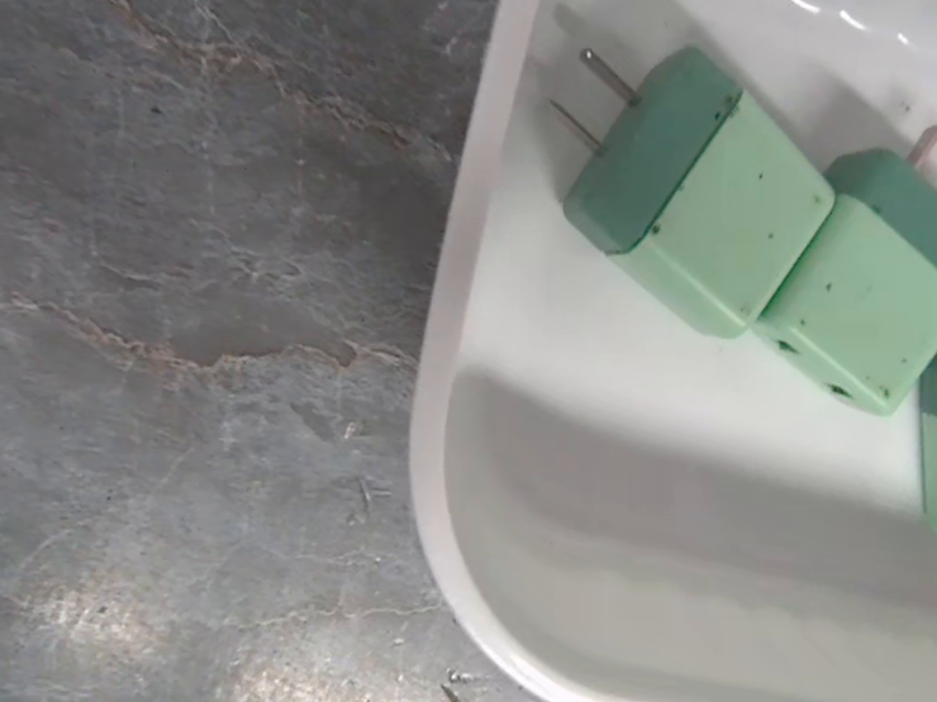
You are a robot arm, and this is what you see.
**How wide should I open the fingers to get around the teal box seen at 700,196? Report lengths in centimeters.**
4.8

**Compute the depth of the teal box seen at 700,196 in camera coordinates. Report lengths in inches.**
7.1

